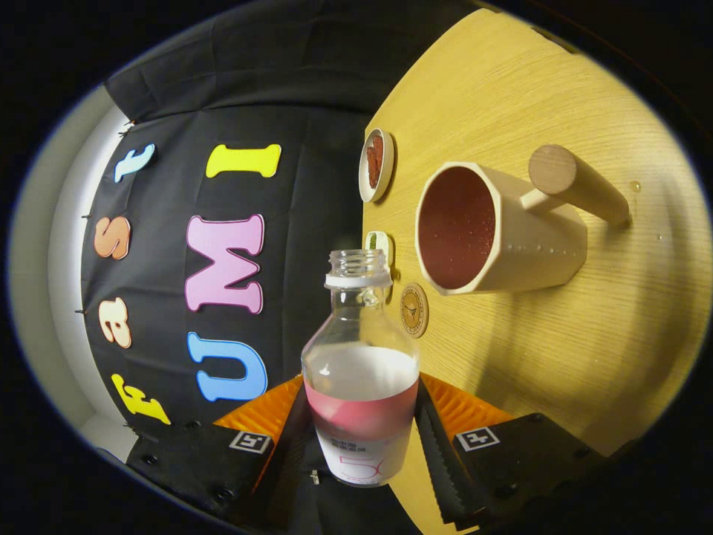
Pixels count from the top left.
**What is the true 3D distance from the round brown coaster at column 414, row 310 to pixel column 423, row 383?
A) 0.144 metres B) 0.277 metres**
B) 0.277 metres

**What is the true 3D distance from the beige cup at column 500, row 230 to the wooden table at column 552, row 357?
A) 0.355 metres B) 0.162 metres**
B) 0.162 metres

**What is the true 3D distance from pixel column 346, row 172 to pixel column 551, row 269?
A) 0.548 metres B) 0.780 metres**
B) 0.780 metres

**What is the true 3D distance from pixel column 265, row 391 to pixel column 445, row 172?
A) 0.533 metres B) 0.338 metres C) 0.841 metres D) 0.214 metres**
C) 0.841 metres

**What is the true 3D distance from pixel column 212, row 360 to pixel column 544, row 242?
A) 0.544 metres B) 0.872 metres**
B) 0.872 metres

**hey which is further back, the round brown coaster at column 414, row 310 or the beige cup at column 500, row 230
A) the beige cup B) the round brown coaster**
B) the round brown coaster

